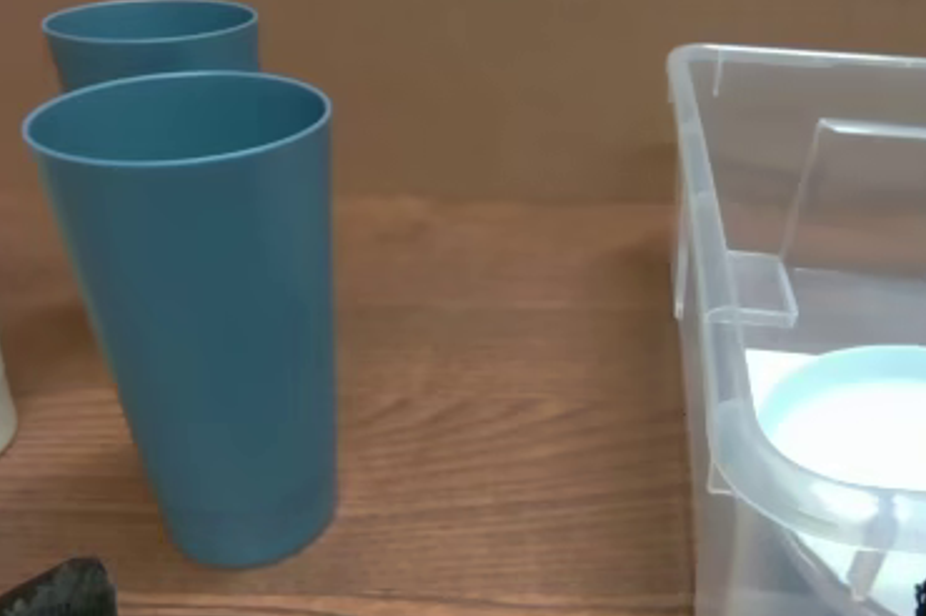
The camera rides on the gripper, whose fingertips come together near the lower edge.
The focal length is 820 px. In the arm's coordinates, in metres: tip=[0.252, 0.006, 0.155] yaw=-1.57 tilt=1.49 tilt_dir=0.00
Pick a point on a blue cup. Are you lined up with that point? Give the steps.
Blue cup: pixel (193, 314)
Spot straight below the gripper: below the picture
Error right in the picture ≈ -0.093 m
Error up in the picture ≈ 0.140 m
Picture right, in the arm's axes = (cos(yaw), sin(yaw)) = (cos(-1.57), sin(-1.57)) = (0.001, -1.000)
Picture up, in the arm's axes = (-sin(yaw), cos(yaw)) = (1.000, 0.001)
Move = error right · picture right + error up · picture up = -0.093 · (0.001, -1.000) + 0.140 · (1.000, 0.001) = (0.140, 0.093) m
Target = tip + move = (0.252, 0.006) + (0.140, 0.093) = (0.392, 0.099) m
Distance to move = √(0.140² + 0.093²) = 0.168 m
Lined up (within 0.02 m)? 0.168 ≥ 0.02, so no
